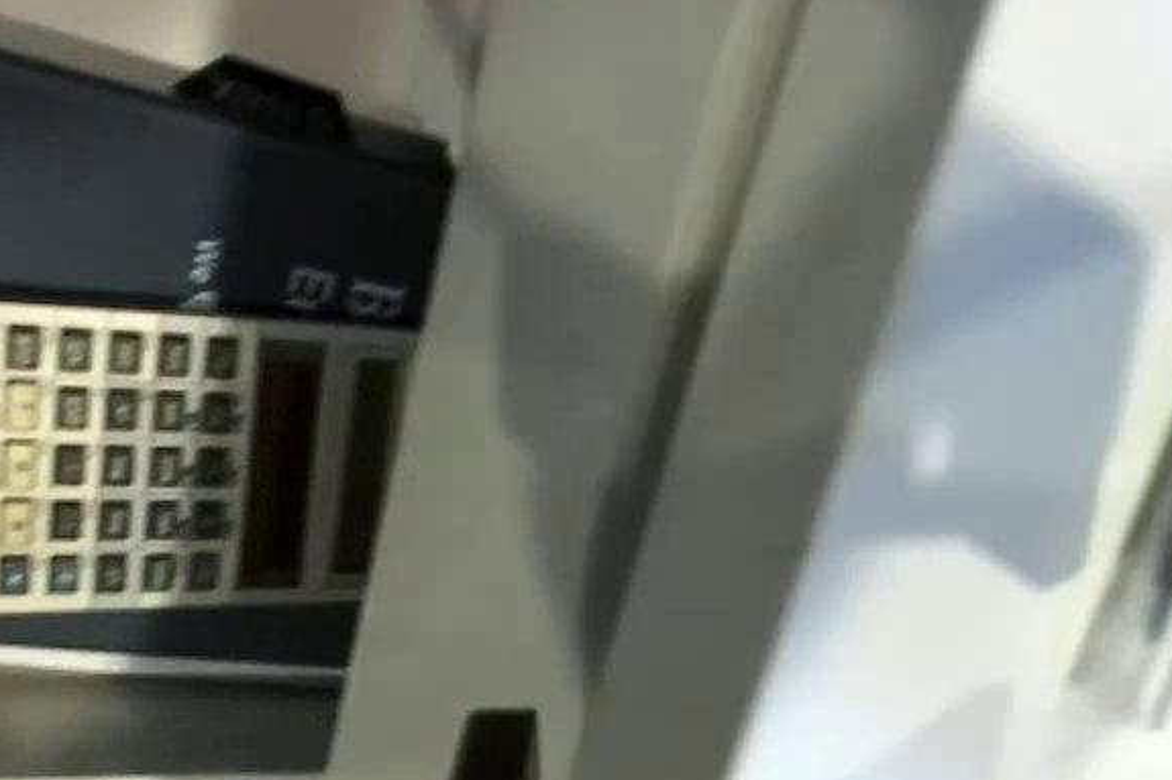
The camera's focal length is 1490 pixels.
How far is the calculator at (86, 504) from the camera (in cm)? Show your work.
Physical size ≈ 7.0 cm
Endpoints: (79, 612), (101, 309)
Apparent size = √((101 − 79)² + (612 − 309)²) = 304 px
Depth = focal length × physical size / apparent size = 1490 × 7.0 / 304 = 34.3 cm
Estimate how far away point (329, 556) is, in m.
0.373
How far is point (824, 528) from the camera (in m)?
0.171
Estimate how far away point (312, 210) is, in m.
0.349
